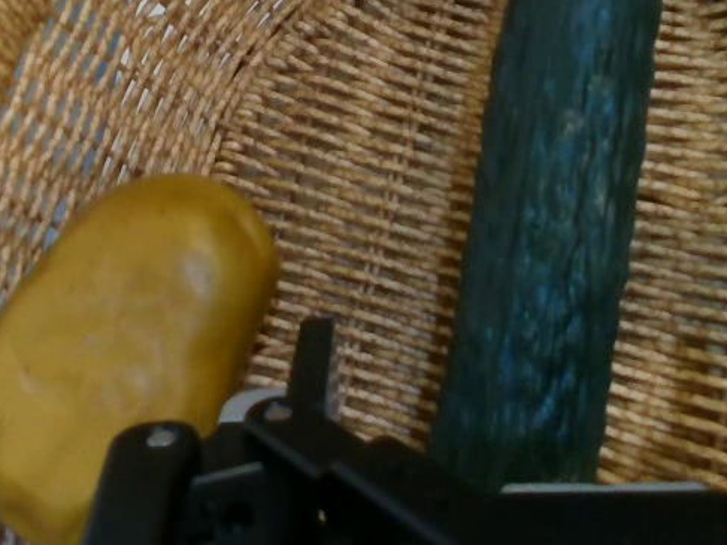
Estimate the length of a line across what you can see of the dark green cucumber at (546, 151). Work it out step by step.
Physical span ≈ 3.4 cm
Endpoints: (482, 141), (639, 167)
Span in pixels = √((639 - 482)² + (167 - 141)²) = 159 px
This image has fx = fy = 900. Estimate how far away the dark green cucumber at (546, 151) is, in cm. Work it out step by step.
Distance from the camera = focal length × physical span / span in pixels = 900 × 3.4 / 159 = 19.2 cm
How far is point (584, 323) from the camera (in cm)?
18.7
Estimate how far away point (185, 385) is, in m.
0.20
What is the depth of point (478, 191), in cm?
20.3
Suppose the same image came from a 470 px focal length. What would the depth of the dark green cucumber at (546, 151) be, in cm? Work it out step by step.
Distance from the camera = focal length × physical span / span in pixels = 470 × 3.4 / 159 = 10.1 cm
